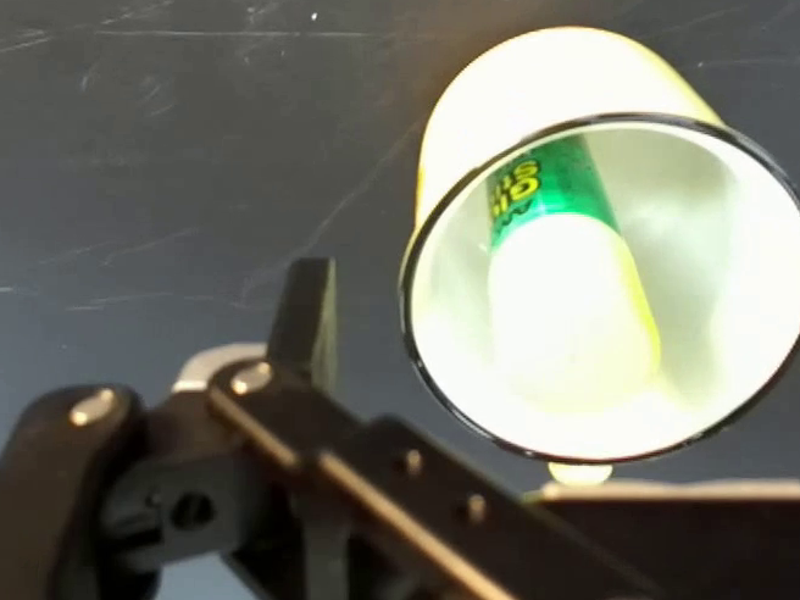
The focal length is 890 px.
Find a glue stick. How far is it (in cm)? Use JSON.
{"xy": [573, 329], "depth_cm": 18.8}
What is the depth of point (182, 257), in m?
0.302
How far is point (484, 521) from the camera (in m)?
0.083
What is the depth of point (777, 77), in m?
0.270
